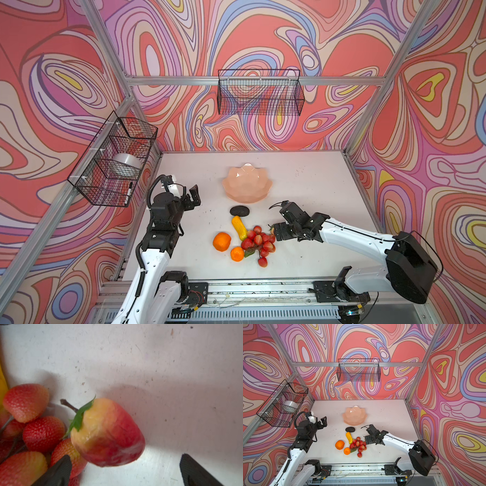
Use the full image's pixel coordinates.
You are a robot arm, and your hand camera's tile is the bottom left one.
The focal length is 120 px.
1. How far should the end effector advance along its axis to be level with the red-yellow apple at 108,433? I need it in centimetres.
1.0 centimetres ahead.
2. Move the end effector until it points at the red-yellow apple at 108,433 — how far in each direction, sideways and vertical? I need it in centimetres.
1.2 centimetres to the left and 1.8 centimetres up.
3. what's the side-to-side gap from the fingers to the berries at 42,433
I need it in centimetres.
Something like 8.2 centimetres to the left.
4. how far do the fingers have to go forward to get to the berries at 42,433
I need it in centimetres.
Something like 2.9 centimetres.
